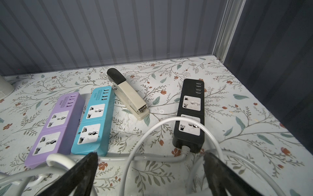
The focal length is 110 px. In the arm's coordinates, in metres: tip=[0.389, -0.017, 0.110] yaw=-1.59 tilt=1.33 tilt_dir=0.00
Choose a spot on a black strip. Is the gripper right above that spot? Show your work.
Black strip: at (190, 102)
Spot straight below the gripper: (156, 189)
Offset right in the picture ~ 0.075 m
Offset up in the picture ~ 0.126 m
Picture right, in the arm's axes = (cos(yaw), sin(yaw)) = (cos(-1.59), sin(-1.59)) = (-0.019, -1.000)
Picture up, in the arm's axes = (-sin(yaw), cos(yaw)) = (1.000, -0.019)
Move = offset right * picture right + offset up * picture up = 0.075 * (-0.019, -1.000) + 0.126 * (1.000, -0.019) = (0.125, -0.077) m
Target = tip + move = (0.389, -0.017) + (0.125, -0.077) = (0.514, -0.094) m
Length of the move = sqrt(0.125**2 + (-0.077)**2) = 0.147 m
Lined up (within 0.02 m)? 0.147 >= 0.02, so no
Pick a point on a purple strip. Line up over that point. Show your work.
Purple strip: at (55, 125)
Spot straight below the gripper: (156, 189)
Offset right in the picture ~ -0.196 m
Offset up in the picture ~ 0.088 m
Picture right, in the arm's axes = (cos(yaw), sin(yaw)) = (cos(-1.59), sin(-1.59)) = (-0.019, -1.000)
Picture up, in the arm's axes = (-sin(yaw), cos(yaw)) = (1.000, -0.019)
Move = offset right * picture right + offset up * picture up = -0.196 * (-0.019, -1.000) + 0.088 * (1.000, -0.019) = (0.092, 0.194) m
Target = tip + move = (0.389, -0.017) + (0.092, 0.194) = (0.481, 0.177) m
Length of the move = sqrt(0.092**2 + 0.194**2) = 0.215 m
Lined up before moving (within 0.02 m)? 0.215 >= 0.02, so no
